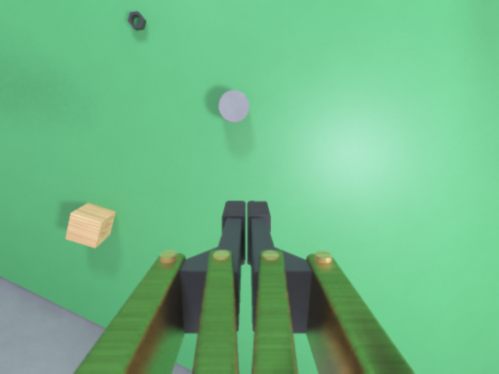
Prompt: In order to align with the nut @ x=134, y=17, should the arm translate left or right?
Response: left

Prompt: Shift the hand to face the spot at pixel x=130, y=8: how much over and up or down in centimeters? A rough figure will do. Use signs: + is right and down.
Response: -16, -20

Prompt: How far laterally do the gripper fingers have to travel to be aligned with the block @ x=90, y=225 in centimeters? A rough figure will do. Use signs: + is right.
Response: -24

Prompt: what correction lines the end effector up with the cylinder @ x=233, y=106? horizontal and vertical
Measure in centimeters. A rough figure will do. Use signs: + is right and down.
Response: -2, -7

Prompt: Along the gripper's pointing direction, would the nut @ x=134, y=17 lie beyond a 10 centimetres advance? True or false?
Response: true

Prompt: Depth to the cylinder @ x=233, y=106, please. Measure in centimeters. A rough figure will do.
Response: 35

